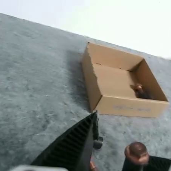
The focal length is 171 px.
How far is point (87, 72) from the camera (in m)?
0.35
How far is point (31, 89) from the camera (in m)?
0.29
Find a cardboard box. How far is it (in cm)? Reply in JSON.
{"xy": [127, 109], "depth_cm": 32.2}
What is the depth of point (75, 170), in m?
0.08
